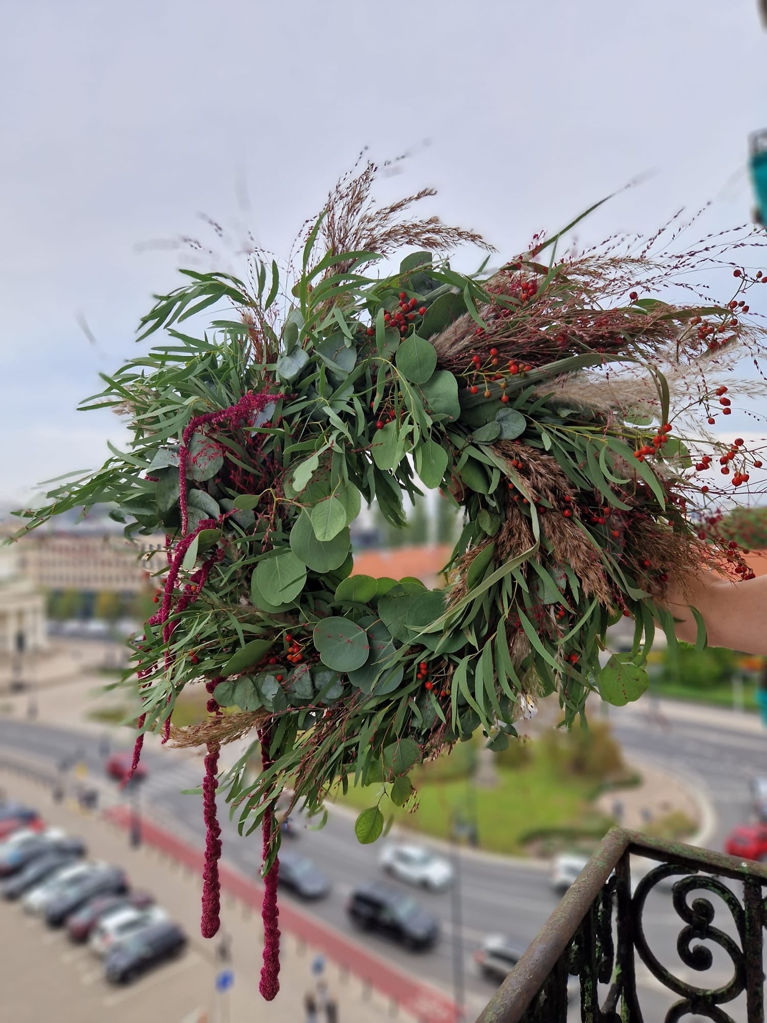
Give the depth of the burgundy amaranth tassel seen at column 269, row 896 relative to the camera. Give it in mm.
709 millimetres
